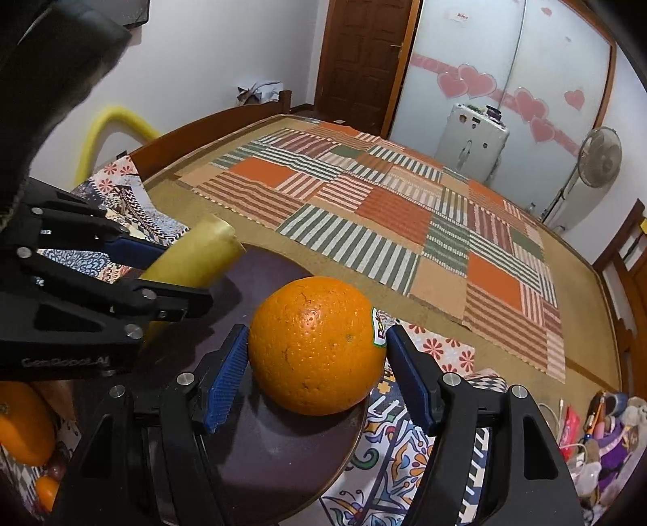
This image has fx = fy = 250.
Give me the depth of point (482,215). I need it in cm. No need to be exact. I'd estimate 70 cm.
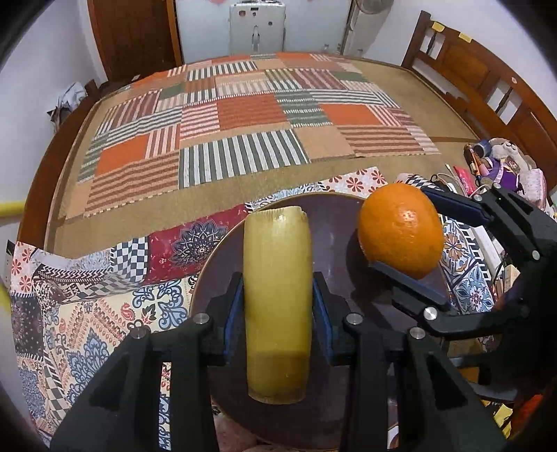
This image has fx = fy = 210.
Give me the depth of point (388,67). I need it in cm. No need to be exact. I'd estimate 94 cm.
